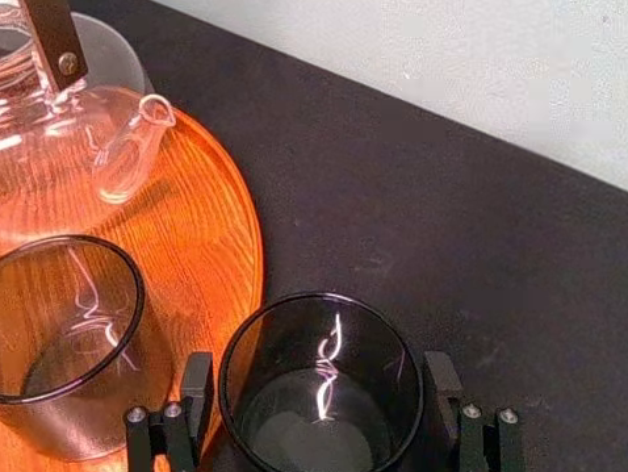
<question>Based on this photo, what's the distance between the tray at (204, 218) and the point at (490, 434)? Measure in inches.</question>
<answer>7.3 inches</answer>
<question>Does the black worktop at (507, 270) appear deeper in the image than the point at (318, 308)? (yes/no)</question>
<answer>yes</answer>
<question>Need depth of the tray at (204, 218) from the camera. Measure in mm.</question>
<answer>283 millimeters</answer>
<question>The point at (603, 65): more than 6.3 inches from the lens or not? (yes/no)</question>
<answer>yes</answer>
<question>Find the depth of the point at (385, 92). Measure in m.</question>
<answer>0.379 meters</answer>
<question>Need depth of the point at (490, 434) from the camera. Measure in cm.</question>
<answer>15.1 centimeters</answer>
